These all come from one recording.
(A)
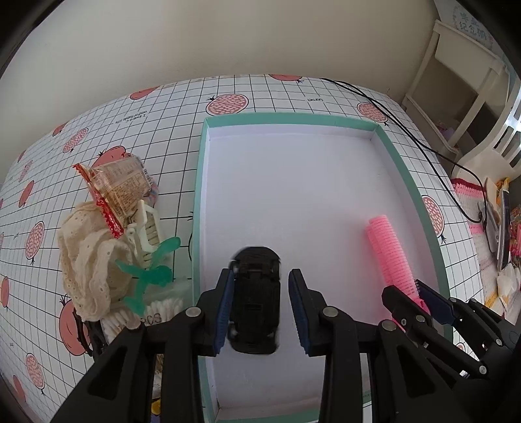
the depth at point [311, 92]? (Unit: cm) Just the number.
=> 28.6
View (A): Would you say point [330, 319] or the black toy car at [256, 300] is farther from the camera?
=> black toy car at [256, 300]
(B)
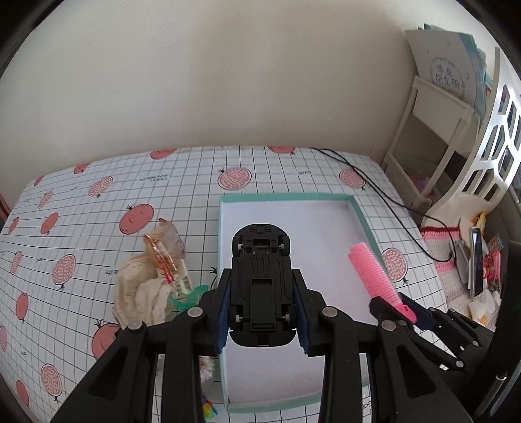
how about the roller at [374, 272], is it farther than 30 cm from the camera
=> No.
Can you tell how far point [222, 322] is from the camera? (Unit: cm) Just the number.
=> 7.8
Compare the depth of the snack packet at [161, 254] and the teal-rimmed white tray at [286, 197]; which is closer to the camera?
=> snack packet
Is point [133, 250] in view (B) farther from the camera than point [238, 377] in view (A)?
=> Yes.
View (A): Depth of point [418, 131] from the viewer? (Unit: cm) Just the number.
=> 27.4
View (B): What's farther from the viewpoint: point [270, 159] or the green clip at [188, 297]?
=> point [270, 159]
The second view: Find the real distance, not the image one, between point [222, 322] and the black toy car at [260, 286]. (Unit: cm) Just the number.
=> 3.0
